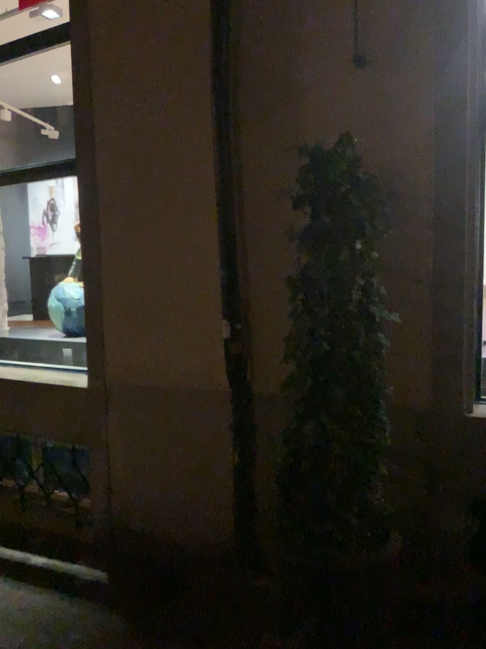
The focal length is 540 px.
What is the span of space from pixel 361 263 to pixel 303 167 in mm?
474

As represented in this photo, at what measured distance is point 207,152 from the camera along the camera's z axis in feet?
9.49

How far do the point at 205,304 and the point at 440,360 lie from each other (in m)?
1.25

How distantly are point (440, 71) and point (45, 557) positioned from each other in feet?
11.3

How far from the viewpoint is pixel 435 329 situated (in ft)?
8.40

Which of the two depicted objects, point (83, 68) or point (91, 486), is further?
point (91, 486)

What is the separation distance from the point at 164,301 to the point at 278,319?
0.69 meters

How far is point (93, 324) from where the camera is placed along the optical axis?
3.30 m

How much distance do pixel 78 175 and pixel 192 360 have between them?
132 cm

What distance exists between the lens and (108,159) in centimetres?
314

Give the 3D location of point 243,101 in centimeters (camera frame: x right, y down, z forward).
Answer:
(1, -110, 279)

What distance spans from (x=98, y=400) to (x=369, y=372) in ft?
5.95

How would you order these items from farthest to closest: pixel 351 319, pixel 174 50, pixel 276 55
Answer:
pixel 174 50, pixel 276 55, pixel 351 319

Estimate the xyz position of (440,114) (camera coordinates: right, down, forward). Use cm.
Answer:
(89, -91, 243)

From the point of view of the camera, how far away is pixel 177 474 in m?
3.16

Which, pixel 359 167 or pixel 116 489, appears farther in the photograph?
pixel 116 489

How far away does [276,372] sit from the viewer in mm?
2855

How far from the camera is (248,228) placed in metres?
2.85

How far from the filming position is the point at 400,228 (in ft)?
8.34

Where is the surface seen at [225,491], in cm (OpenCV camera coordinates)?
(-9, 98, 305)

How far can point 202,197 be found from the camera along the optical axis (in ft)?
9.63

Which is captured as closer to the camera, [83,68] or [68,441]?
[83,68]

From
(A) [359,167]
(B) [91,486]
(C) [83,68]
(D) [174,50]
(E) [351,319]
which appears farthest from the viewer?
(B) [91,486]
